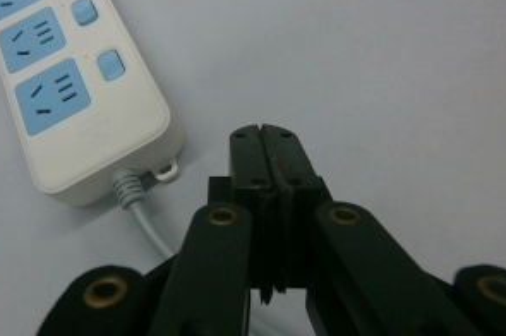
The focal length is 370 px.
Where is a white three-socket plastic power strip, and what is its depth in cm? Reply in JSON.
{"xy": [72, 71], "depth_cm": 19.1}
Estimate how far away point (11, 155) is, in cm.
21.0
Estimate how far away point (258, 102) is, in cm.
20.2
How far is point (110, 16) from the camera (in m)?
0.204
